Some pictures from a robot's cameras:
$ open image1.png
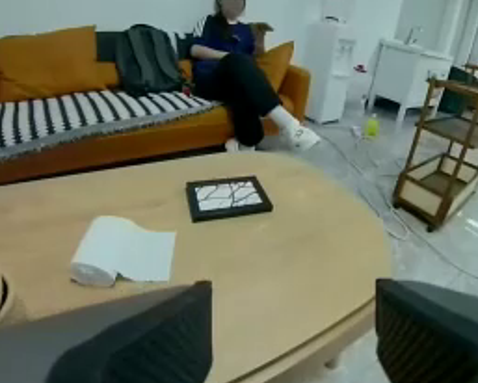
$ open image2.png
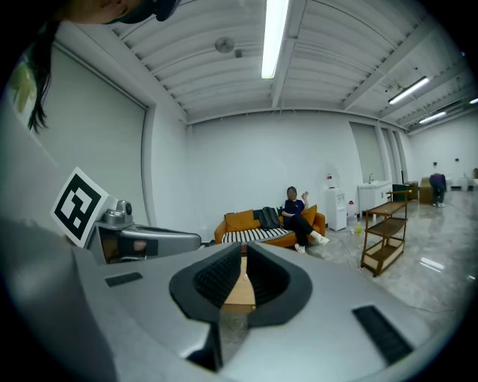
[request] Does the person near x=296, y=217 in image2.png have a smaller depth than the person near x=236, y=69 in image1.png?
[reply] no
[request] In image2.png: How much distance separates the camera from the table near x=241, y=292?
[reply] about 54.7 cm
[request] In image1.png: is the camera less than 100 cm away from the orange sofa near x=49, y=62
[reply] no
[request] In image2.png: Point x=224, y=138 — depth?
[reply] about 227.0 cm
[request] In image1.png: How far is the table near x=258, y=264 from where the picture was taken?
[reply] about 43.8 cm
